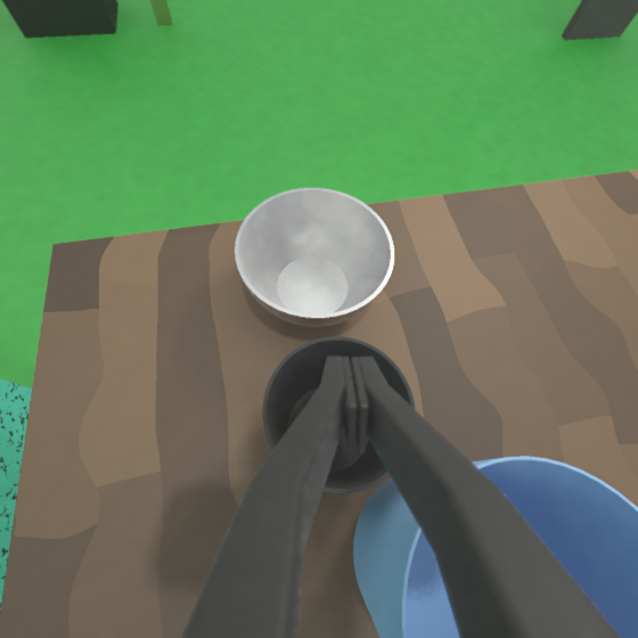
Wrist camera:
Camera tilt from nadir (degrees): 26
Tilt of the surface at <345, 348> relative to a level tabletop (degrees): 89
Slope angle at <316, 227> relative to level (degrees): 63
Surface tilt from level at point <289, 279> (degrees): 0
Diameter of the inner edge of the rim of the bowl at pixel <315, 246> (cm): 11
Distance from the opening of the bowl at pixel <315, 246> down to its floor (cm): 5
